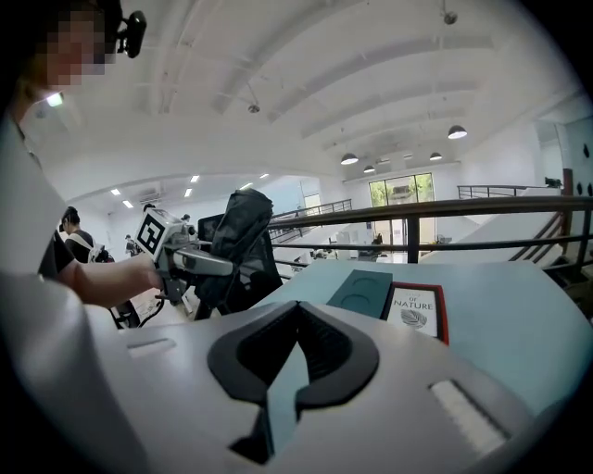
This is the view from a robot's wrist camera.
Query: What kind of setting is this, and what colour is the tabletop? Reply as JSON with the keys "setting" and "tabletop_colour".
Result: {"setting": "large indoor room with a white ceiling", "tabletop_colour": "pale blue-green"}
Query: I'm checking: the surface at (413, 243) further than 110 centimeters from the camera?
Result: No
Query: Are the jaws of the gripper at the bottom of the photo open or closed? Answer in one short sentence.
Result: The gripper's jaws are open, with a gap between them.
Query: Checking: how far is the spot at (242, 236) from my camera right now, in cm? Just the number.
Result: 20
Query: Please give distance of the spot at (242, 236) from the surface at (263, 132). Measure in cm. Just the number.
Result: 446
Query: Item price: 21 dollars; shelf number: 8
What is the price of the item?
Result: 21 dollars
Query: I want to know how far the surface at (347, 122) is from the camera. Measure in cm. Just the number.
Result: 362
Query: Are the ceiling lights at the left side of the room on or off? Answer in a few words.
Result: They are on.
